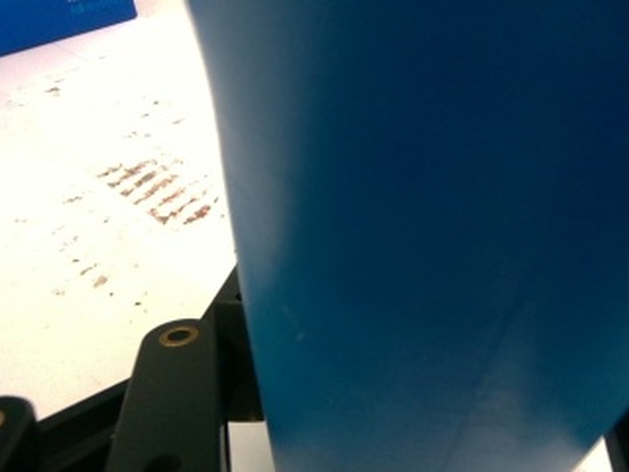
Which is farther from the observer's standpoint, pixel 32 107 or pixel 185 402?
pixel 32 107

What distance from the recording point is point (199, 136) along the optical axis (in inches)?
10.90

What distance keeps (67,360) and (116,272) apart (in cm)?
4.3

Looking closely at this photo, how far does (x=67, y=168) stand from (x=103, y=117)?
56 millimetres

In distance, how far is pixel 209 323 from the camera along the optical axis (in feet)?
0.271

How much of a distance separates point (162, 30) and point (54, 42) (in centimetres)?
8.6

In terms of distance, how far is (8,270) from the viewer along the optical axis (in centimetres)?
20.2

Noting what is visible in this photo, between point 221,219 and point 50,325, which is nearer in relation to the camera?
point 50,325

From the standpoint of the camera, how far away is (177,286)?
194 millimetres

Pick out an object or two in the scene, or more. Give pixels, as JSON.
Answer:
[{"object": "bottle", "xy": [488, 227]}]

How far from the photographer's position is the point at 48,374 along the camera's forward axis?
16.6 cm

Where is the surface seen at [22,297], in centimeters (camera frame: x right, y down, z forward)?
(-12.2, 2.6, 19.1)

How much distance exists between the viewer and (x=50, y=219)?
0.225 m

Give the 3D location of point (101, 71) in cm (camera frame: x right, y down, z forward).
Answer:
(-16.2, -12.6, 34.2)

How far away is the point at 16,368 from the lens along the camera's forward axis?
16.8 centimetres

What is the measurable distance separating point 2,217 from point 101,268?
6.8 cm

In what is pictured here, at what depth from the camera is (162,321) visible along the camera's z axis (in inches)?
7.12

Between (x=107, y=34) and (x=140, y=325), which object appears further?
(x=107, y=34)
